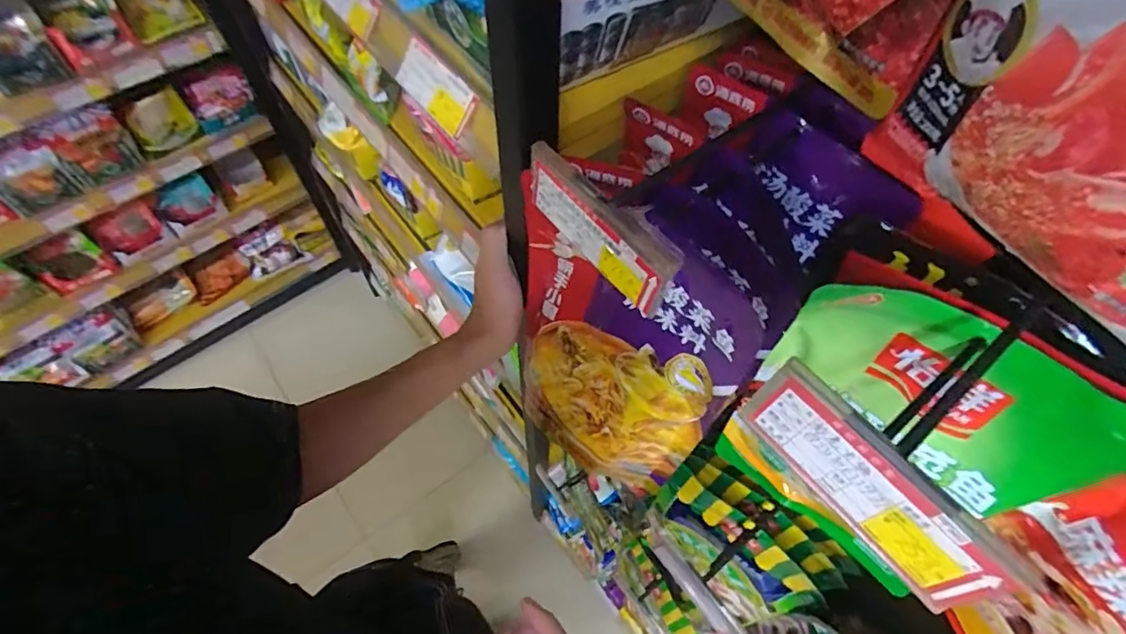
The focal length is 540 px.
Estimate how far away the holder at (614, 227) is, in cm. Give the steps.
Opposite edges: (531, 148), (671, 281)
Actual span ≈ 9.9 cm
Apparent span = √((671 − 531)² + (281 − 148)²) = 193 px
Depth = focal length × actual span ÷ apparent span = 540 × 9.9 ÷ 193 = 27.7 cm
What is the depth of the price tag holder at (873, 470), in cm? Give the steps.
Opposite edges: (758, 390), (992, 598)
Actual span ≈ 12.0 cm
Apparent span = √((992 − 758)² + (598 − 390)²) = 313 px
Depth = focal length × actual span ÷ apparent span = 540 × 12.0 ÷ 313 = 20.7 cm
